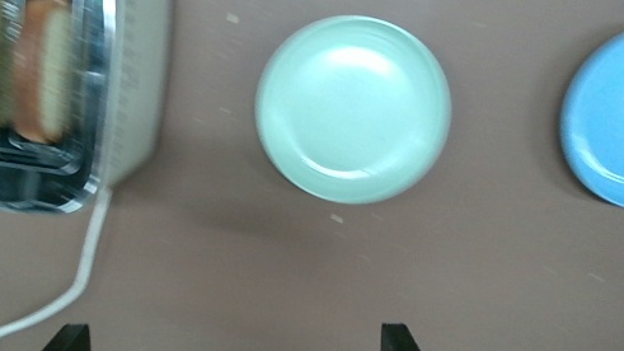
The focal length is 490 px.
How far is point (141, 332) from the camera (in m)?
0.61
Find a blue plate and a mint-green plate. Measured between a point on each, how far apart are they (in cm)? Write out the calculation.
Blue plate: pixel (615, 117), depth ≈ 52.8 cm
Mint-green plate: pixel (353, 101), depth ≈ 53.7 cm
Gap across the image ≈ 28.3 cm
Depth gap = 53.7 − 52.8 = 0.9 cm
Total distance = √(gap across the image² + depth gap²) = √(28.3² + 0.9²) = 28.3 cm
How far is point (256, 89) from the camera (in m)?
0.55
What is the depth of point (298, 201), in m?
0.57
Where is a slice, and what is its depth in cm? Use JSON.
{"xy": [42, 59], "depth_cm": 32.8}
